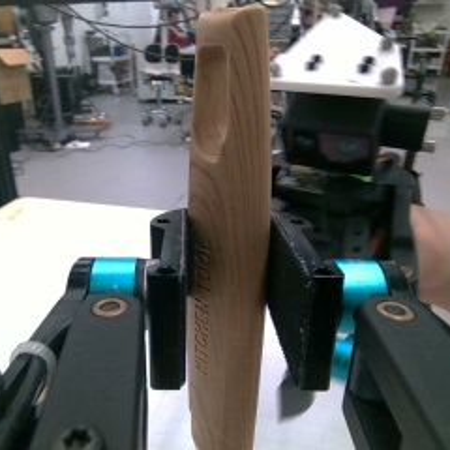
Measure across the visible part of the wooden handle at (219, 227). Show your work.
Actual size ≈ 1.8 cm
Edge pixels: (192, 227), (269, 227)
Size in the image = 269 − 192 = 77 px
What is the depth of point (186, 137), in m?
3.62
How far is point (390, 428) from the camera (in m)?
0.07
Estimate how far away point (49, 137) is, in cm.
336.8
